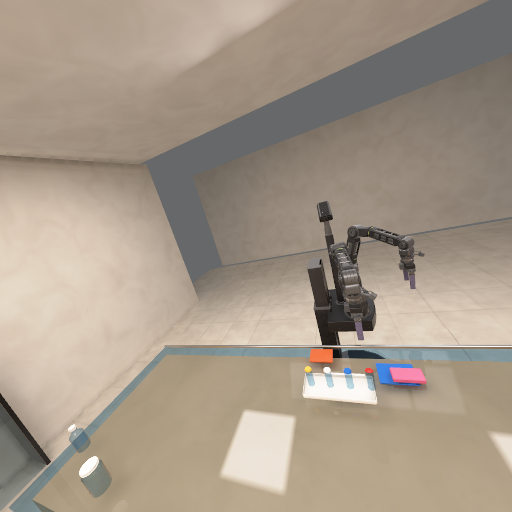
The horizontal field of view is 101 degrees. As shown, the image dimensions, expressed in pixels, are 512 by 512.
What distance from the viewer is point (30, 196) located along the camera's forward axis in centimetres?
242.2

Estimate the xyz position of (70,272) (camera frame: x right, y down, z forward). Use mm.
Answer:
(-2327, 207, 2653)

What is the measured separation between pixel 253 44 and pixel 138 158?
2.693 metres

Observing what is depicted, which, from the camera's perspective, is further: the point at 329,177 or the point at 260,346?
the point at 329,177

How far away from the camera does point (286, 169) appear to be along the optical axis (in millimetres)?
5570

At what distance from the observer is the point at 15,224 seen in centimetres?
227.2

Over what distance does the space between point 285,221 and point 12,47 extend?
17.476 ft

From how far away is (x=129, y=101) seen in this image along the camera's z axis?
6.501ft

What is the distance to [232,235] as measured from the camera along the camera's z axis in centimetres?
672.0

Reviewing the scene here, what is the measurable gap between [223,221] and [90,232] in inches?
157.54

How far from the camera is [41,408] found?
2226 millimetres

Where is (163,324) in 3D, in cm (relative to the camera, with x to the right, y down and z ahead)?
(-166.4, 123.2, 380.3)

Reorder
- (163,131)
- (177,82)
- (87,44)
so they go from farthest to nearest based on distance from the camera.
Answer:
(163,131) → (177,82) → (87,44)

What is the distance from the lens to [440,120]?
433.4 centimetres

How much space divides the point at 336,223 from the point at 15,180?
228.79 inches

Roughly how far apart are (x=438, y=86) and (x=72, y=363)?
24.953ft

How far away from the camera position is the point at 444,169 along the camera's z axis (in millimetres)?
4568

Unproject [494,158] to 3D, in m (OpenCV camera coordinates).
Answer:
(4.814, -1.968, 4.269)

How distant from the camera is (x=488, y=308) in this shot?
232.8 centimetres

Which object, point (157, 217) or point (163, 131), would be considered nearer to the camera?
point (163, 131)

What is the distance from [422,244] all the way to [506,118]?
9.023 ft

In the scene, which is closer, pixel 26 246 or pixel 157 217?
pixel 26 246

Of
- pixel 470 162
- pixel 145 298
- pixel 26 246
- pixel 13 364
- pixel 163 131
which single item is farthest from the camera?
pixel 470 162
